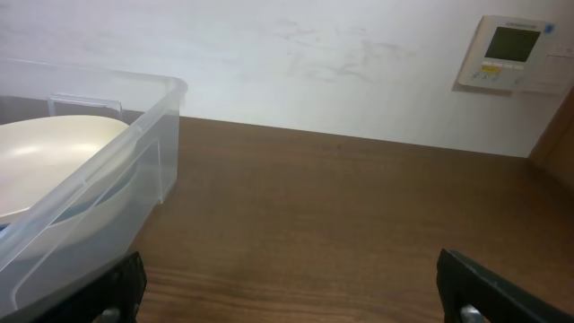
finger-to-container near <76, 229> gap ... 7.5 inches.
